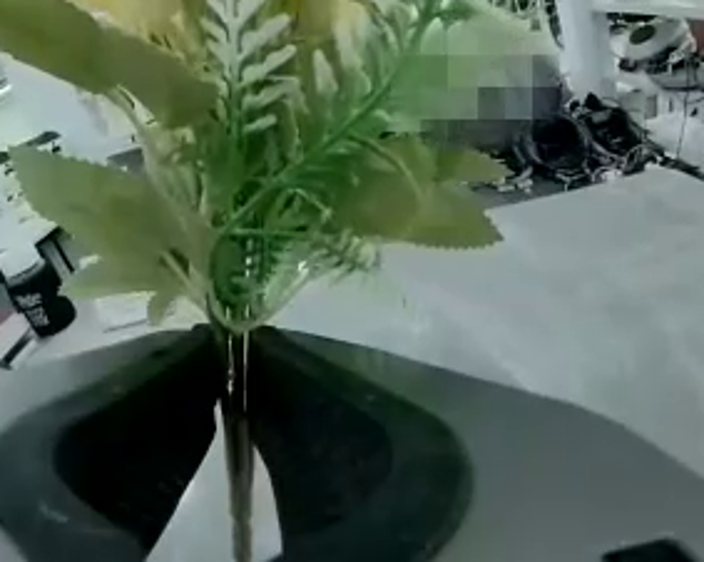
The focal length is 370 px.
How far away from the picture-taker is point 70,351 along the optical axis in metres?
0.488

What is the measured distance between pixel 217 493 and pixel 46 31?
0.357 m

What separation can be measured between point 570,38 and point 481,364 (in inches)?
104.21

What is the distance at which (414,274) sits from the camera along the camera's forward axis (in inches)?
19.67

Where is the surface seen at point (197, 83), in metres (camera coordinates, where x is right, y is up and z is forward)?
(-0.038, 0.049, 0.080)

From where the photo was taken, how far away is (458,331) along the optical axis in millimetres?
412

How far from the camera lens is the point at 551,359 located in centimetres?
35.7

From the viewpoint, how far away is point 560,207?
0.523m

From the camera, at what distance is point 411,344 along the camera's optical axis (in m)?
0.414

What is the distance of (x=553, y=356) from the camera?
0.359 m

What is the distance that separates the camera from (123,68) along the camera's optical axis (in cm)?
7.1

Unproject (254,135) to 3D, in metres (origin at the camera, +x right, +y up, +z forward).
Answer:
(-0.024, 0.037, 0.091)

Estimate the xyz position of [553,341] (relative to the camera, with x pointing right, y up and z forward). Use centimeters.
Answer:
(18.9, -6.4, 37.1)

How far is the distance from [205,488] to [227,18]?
0.362 metres

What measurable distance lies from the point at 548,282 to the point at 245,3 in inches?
17.11

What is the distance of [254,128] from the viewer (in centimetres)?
9.0
